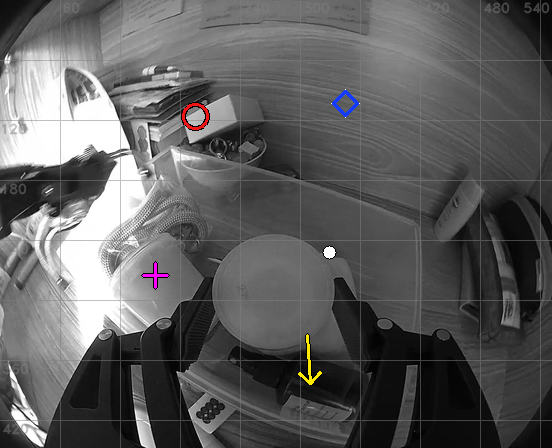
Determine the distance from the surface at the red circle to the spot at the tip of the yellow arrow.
The segment joining the surface at the red circle and the spot at the tip of the yellow arrow has a length of 26.4 centimetres.
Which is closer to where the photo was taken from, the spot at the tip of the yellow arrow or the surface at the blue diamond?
Of the two, the spot at the tip of the yellow arrow and the surface at the blue diamond, the one nearest the camera is the spot at the tip of the yellow arrow.
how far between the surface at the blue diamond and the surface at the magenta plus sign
The straight-line distance between the surface at the blue diamond and the surface at the magenta plus sign is 25.0 centimetres.
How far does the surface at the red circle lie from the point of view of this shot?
As far as I can tell, the surface at the red circle is 20.3 centimetres from the camera.
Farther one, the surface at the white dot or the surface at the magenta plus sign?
As for the surface at the white dot and the surface at the magenta plus sign, the farther away is the surface at the white dot.
